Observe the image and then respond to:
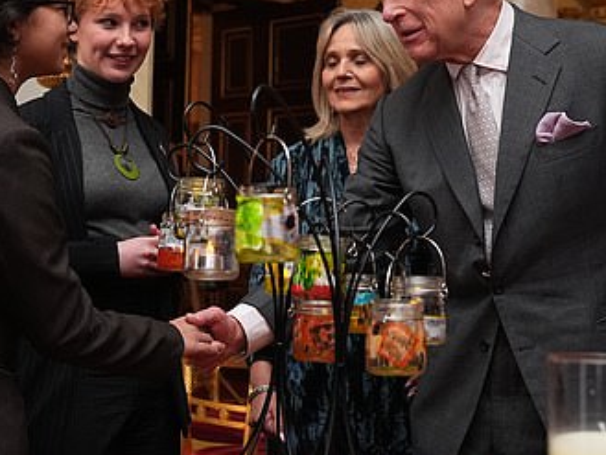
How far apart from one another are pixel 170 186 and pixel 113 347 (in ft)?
3.23

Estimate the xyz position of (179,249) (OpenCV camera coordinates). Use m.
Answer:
(-0.17, 0.03, 1.68)

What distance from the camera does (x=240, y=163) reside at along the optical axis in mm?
9695

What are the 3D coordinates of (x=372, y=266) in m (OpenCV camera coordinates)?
(0.10, 0.05, 1.68)

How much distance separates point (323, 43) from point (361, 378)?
2.82ft

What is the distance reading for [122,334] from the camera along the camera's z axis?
180cm

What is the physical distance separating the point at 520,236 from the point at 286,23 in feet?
23.0

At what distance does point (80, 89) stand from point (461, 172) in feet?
3.18

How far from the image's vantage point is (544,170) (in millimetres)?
2146

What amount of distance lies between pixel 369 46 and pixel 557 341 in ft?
3.49

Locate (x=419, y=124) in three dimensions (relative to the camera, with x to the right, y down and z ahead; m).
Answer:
(0.22, -0.19, 2.30)

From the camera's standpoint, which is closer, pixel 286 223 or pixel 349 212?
pixel 286 223

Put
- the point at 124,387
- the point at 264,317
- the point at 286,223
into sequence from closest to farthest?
1. the point at 286,223
2. the point at 264,317
3. the point at 124,387

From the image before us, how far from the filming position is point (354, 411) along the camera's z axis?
8.75 feet

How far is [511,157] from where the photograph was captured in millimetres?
2162

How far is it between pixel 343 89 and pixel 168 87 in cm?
524

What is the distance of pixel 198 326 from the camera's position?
2.01 metres

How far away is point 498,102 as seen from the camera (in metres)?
2.26

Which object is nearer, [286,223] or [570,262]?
[286,223]

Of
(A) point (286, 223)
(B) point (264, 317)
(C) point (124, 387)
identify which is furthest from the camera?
(C) point (124, 387)

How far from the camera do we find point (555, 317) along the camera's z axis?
2.12 meters

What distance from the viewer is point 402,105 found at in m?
2.38
